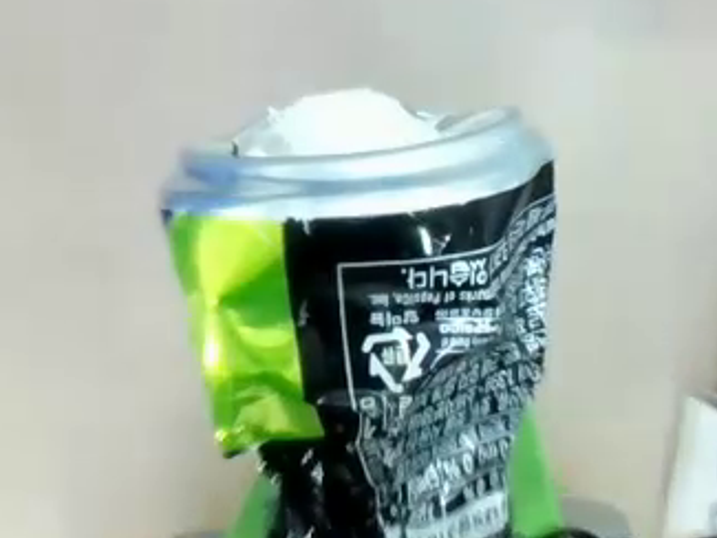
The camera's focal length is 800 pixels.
Of the point at (360,29) and the point at (479,338), the camera is farther from the point at (360,29).
Of the point at (707,283) and the point at (435,371), the camera is farther from the point at (707,283).
Of the point at (84,16) and the point at (296,170), the camera is farther from the point at (84,16).
The distance between the lens and the point at (603,58) is 24.9 centimetres.
The segment joining the point at (479,338) and the point at (707,283) has a length of 18.8 centimetres.
